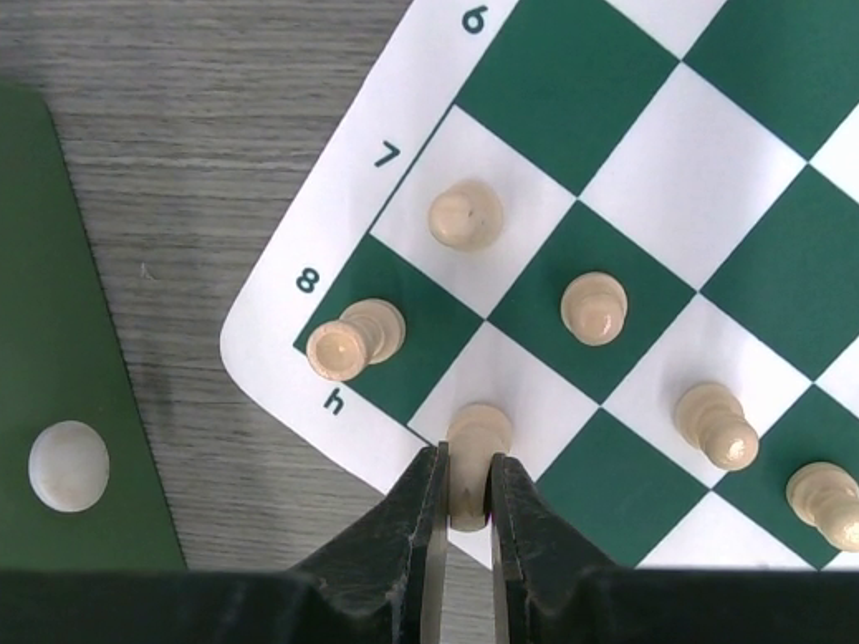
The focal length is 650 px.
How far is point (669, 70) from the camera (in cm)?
14.4
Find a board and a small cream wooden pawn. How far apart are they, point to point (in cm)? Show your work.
Board: at (782, 169), depth ≈ 14.6 cm
Small cream wooden pawn: at (358, 340), depth ≈ 13.8 cm
Offset across the image ≈ 10.2 cm
Depth offset = 14.6 − 13.8 = 0.8 cm
Straight-line distance = √(offset across the image² + depth offset²) = √(10.2² + 0.8²) = 10.2 cm
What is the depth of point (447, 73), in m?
0.15
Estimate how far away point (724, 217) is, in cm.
15.0
